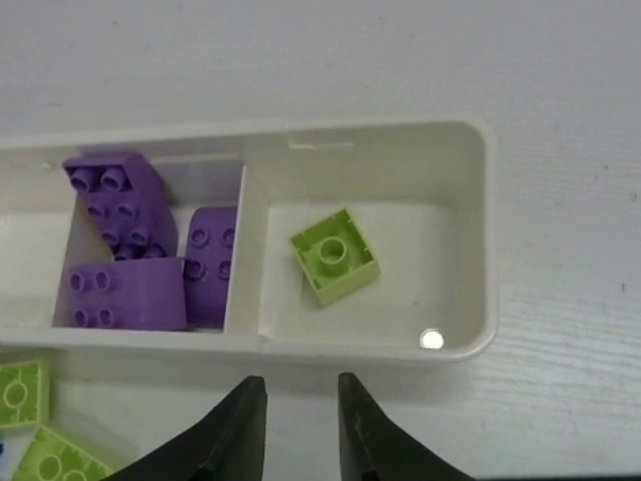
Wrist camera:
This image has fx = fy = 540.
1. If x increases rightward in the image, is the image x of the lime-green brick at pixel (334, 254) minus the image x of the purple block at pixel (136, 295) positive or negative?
positive
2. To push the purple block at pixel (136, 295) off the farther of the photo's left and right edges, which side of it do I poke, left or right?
left
